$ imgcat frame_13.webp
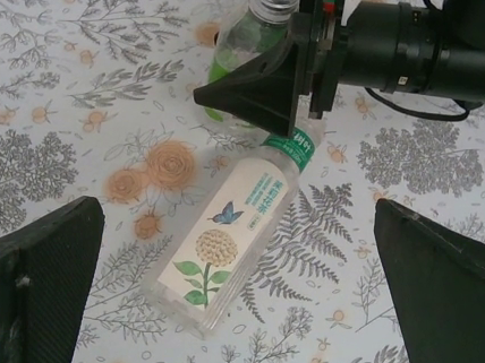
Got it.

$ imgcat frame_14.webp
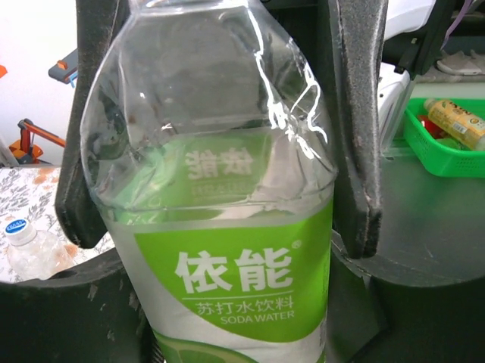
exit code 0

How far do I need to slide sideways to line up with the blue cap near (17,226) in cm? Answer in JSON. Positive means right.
{"right_cm": -29.9}
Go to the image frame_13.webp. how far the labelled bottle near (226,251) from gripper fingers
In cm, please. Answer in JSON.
{"answer_cm": 16.3}
